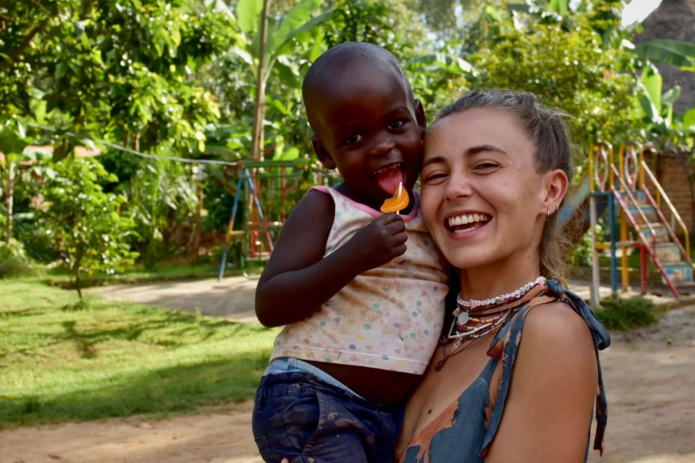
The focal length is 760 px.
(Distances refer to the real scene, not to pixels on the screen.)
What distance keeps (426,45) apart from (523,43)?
17.9 m

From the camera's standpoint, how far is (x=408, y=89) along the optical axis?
212cm

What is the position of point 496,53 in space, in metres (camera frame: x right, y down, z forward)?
(2.22, -2.64, 11.31)

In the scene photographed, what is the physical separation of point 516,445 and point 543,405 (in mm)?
97

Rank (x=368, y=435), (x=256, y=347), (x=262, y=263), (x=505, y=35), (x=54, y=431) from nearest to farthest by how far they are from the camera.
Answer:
(x=368, y=435) < (x=54, y=431) < (x=256, y=347) < (x=505, y=35) < (x=262, y=263)

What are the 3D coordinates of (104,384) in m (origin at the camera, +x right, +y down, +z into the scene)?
(-2.17, 1.37, 6.77)

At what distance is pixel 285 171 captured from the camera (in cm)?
1350

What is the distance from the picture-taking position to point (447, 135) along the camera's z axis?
193 centimetres

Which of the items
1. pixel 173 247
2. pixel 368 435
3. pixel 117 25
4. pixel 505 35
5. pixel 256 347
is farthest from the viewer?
pixel 173 247

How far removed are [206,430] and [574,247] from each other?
386 cm

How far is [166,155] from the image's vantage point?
13398 mm

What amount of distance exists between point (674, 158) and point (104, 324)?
44.5ft

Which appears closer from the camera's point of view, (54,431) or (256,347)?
(54,431)

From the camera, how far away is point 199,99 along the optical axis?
8.77 m

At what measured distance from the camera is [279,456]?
1.88m

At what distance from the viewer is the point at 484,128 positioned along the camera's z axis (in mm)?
1890

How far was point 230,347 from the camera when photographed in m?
8.54

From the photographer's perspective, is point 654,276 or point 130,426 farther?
point 654,276

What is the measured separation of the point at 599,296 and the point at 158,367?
20.8 ft

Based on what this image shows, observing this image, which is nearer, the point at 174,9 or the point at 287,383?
the point at 287,383

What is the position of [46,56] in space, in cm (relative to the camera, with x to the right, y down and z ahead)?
(-319, -185, 806)

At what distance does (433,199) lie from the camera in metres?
1.90

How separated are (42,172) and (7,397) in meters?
9.72
